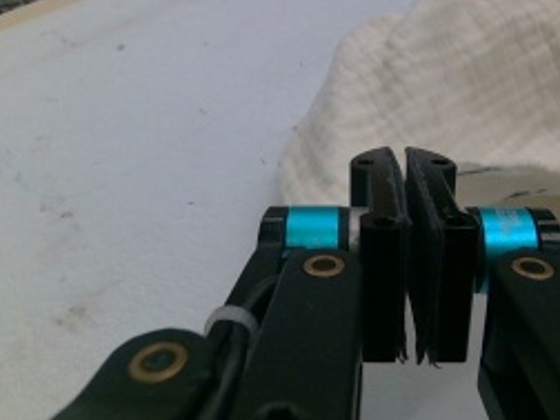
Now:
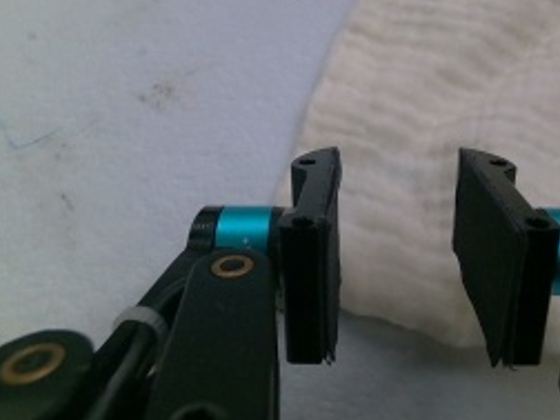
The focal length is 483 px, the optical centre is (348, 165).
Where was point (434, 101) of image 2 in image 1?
hidden
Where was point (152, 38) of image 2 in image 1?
[71, 264]
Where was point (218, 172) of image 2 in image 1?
hidden
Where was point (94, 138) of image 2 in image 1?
[17, 366]
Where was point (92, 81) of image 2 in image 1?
[20, 312]
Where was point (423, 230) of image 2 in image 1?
hidden
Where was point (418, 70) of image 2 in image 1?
hidden
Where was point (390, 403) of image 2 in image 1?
out of view
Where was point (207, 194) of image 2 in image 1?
hidden
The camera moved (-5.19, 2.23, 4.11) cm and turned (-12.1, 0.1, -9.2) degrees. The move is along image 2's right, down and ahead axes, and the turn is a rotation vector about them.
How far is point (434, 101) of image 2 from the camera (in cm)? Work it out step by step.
Match in image 1: hidden, so can't triangulate
Depth ~ 15.0 cm
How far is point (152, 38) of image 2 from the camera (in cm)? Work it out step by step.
Match in image 1: (71, 264)
Lens distortion: small
Corrected for the turn = (71, 264) rotated by (12.1, -0.1, 9.2) degrees = (69, 116)
Shift in x = 69 - 152 = -83 px
Pixels from centre = 69 - 348 = -279 px
Depth = (focal length * move right - pixels from centre * move ahead) / shift = (483 * (-5.19) - (-279) * 4.11) / (-83) = (-2506.77 - (-1146.69)) / (-83) = -1360.08 / (-83) = 16.4 cm
